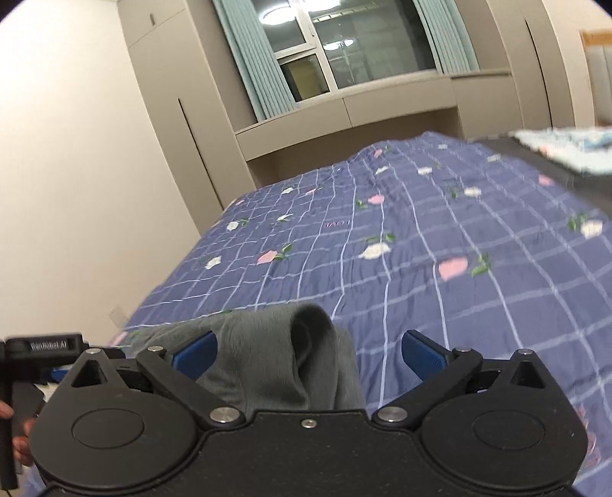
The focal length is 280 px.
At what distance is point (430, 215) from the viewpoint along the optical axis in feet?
1.552

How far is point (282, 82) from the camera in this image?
5.880 feet

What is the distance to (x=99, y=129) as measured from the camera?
3.806 feet

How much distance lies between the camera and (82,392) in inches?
1.95

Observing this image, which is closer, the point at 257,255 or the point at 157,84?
the point at 257,255

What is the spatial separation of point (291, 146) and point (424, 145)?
1.062 m

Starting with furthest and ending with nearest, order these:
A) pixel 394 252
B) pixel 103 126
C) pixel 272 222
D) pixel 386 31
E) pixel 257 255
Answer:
pixel 386 31
pixel 103 126
pixel 272 222
pixel 257 255
pixel 394 252

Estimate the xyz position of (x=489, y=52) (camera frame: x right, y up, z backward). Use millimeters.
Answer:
(1247, 1460, -1270)

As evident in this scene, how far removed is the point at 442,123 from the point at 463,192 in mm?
1361

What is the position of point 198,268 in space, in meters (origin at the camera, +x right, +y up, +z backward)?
(-0.267, -0.013, -0.653)

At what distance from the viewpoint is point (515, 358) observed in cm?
7.4

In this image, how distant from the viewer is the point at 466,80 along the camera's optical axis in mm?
1250

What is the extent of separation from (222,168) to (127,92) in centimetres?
90.5

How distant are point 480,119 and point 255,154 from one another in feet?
4.713

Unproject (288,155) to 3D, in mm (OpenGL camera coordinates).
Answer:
(-137, 727, -1825)

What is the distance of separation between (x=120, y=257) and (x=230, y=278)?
1.113 m

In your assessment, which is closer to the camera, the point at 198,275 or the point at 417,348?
the point at 417,348

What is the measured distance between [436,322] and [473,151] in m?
0.716

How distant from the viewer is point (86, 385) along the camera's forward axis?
0.063m

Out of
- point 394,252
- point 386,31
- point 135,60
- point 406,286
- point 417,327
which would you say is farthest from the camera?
point 386,31

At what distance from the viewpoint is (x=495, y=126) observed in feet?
4.437

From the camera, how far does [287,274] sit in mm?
483

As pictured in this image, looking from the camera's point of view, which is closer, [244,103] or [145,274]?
[145,274]
